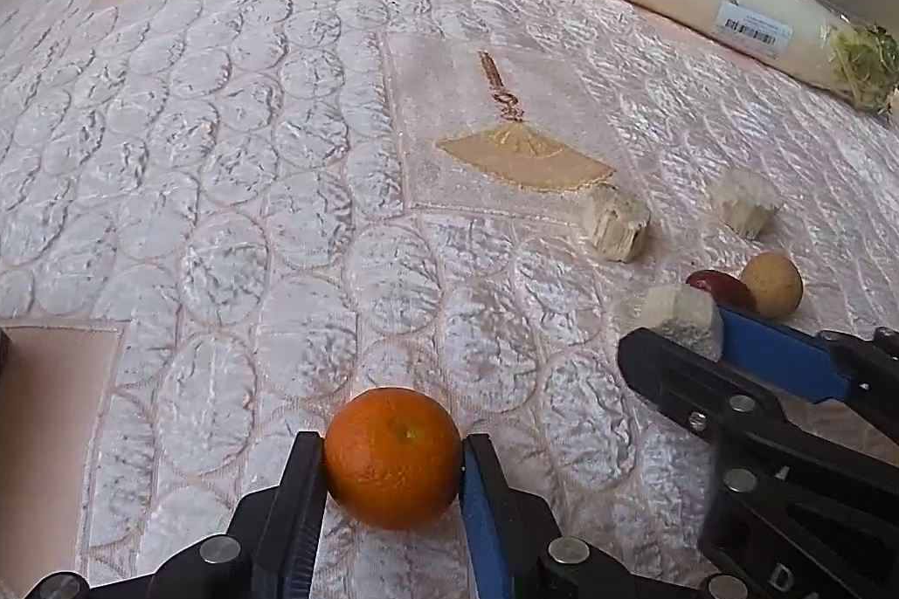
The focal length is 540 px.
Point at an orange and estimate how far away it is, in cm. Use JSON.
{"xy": [394, 444], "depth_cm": 11.0}
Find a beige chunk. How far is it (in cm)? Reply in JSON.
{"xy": [748, 200], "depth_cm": 18.9}
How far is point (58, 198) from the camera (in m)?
0.182
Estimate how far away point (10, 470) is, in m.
0.127
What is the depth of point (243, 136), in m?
0.205
